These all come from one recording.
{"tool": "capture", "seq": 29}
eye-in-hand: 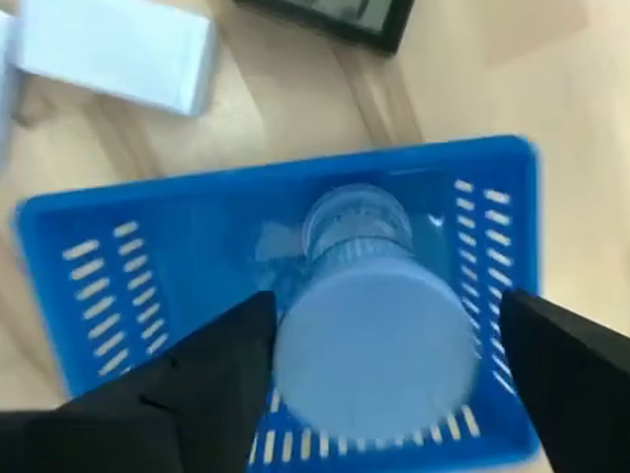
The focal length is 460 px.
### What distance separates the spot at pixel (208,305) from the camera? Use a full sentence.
The depth at the spot at pixel (208,305) is 20.5 cm.

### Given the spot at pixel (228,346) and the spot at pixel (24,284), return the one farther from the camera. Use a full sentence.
Of the pair the spot at pixel (228,346) and the spot at pixel (24,284), the one farther out is the spot at pixel (24,284).

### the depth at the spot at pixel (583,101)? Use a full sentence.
The spot at pixel (583,101) is at a depth of 17.7 cm.

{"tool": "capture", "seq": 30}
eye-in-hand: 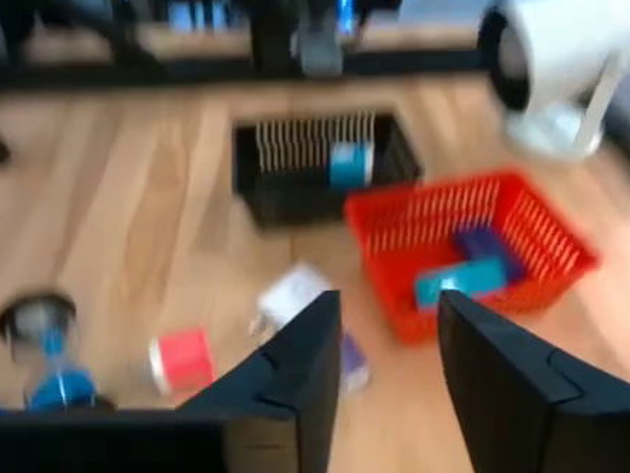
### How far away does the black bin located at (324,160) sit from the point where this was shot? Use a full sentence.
Relative to the camera, the black bin located at (324,160) sits at a depth of 45.7 cm.

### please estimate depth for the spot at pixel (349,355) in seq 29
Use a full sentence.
The spot at pixel (349,355) in seq 29 is at a depth of 9.7 cm.

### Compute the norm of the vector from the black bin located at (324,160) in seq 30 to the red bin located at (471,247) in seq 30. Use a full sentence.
The red bin located at (471,247) in seq 30 lies at a distance from the black bin located at (324,160) in seq 30 of about 17.1 cm.

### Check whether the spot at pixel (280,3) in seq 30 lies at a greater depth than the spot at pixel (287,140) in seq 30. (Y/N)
N

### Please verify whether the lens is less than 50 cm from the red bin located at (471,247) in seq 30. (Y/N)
Y

